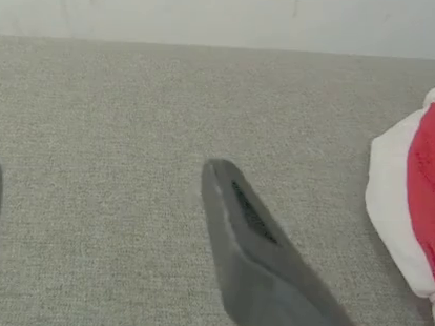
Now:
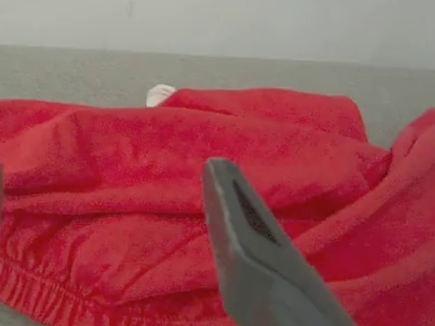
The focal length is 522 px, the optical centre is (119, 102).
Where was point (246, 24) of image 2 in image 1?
[416, 24]
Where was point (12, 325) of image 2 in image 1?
hidden
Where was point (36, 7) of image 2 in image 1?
[200, 8]
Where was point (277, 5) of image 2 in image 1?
out of view
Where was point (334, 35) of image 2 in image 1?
out of view
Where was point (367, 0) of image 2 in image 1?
out of view
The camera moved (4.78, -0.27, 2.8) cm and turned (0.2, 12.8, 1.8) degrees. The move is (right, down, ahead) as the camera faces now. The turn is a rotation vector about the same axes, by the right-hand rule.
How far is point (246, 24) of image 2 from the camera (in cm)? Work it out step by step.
In image 1: (416, 24)
Lens distortion: too large to triangulate
Estimated depth ≈ 64.5 cm
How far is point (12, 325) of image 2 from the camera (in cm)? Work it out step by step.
In image 1: hidden, so can't triangulate
Estimated depth ≈ 20.0 cm
